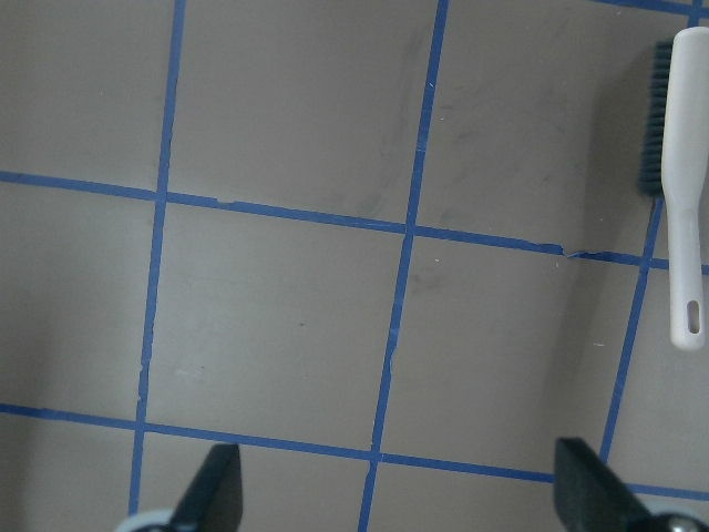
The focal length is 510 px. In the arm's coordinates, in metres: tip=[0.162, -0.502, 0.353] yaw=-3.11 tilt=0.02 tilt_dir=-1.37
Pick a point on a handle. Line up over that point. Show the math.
Handle: at (685, 259)
Going straight down, the gripper lands at: (371, 298)
Error right in the image ~ 0.268 m
Error up in the image ~ 0.040 m
Image right, in the arm's axes = (cos(yaw), sin(yaw)) = (cos(-3.11), sin(-3.11)) = (-1.000, -0.032)
Image up, in the arm's axes = (-sin(yaw), cos(yaw)) = (0.032, -1.000)
Move = error right * image right + error up * image up = 0.268 * (-1.000, -0.032) + 0.040 * (0.032, -1.000) = (-0.267, -0.049) m
Target = tip + move = (0.162, -0.502) + (-0.267, -0.049) = (-0.105, -0.551) m
Length of the move = sqrt((-0.267)**2 + (-0.049)**2) = 0.271 m
Lined up before moving (within 0.02 m)? 0.271 >= 0.02, so no
